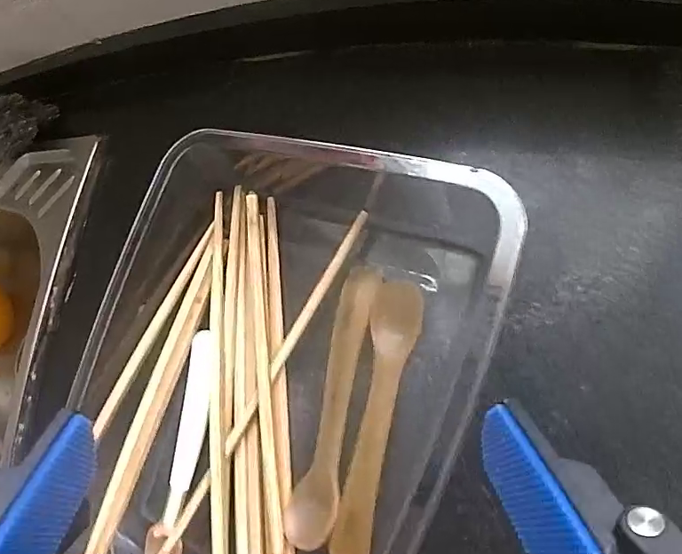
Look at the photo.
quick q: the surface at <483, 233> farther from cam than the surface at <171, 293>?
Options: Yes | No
No
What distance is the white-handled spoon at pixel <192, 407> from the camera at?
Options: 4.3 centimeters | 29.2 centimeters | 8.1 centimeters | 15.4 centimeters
29.2 centimeters
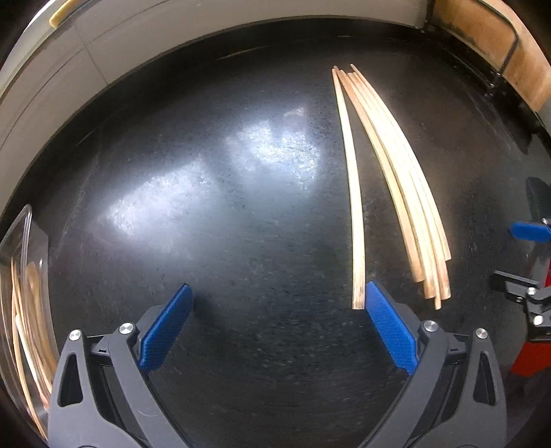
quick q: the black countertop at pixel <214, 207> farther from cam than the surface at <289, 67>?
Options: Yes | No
No
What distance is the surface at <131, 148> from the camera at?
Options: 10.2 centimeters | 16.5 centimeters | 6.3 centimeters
16.5 centimeters
